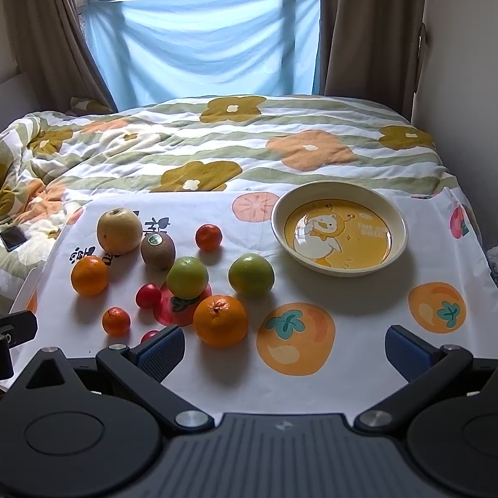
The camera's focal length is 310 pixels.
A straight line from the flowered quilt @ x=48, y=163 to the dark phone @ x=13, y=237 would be 14.6 in long.
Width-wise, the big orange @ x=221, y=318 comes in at 2.4 in.
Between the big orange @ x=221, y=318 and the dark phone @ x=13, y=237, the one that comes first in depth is the big orange.
